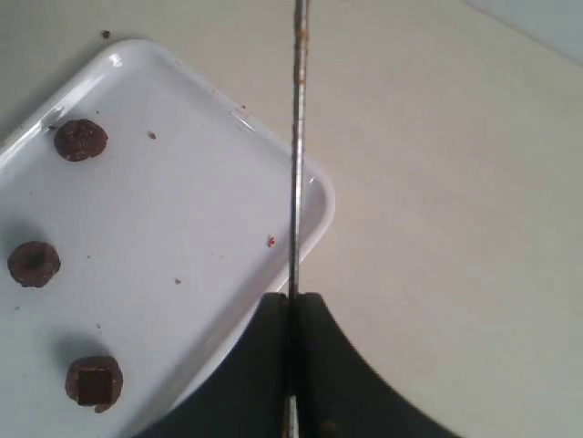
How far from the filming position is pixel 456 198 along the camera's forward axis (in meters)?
0.284

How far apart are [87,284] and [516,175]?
0.273 m

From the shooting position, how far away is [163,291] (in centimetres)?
27.0

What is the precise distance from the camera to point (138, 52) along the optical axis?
1.019 ft

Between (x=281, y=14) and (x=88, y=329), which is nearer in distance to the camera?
(x=88, y=329)

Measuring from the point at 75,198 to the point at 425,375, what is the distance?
0.777 feet

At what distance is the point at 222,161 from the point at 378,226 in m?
0.108

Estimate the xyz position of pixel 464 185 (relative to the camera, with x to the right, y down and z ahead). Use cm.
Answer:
(11.0, -1.0, 28.7)

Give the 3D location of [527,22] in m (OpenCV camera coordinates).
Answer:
(0.161, -0.121, 0.308)

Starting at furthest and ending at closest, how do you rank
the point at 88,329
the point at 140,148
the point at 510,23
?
1. the point at 510,23
2. the point at 140,148
3. the point at 88,329

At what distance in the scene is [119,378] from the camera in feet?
0.811

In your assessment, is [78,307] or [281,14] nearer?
[78,307]

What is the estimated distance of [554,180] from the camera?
0.287 metres

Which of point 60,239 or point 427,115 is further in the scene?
point 427,115

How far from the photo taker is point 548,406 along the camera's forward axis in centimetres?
25.1

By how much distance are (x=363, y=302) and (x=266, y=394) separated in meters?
0.203

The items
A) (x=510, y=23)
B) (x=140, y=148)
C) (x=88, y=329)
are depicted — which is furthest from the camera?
(x=510, y=23)

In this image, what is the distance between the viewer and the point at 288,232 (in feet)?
0.918

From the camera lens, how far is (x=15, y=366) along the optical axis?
0.848 feet

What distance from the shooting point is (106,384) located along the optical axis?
24.0 cm

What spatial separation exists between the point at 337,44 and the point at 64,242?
0.222 meters

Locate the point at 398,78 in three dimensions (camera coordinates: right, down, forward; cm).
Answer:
(7.4, -8.4, 30.8)

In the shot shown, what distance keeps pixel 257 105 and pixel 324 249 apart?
0.108m
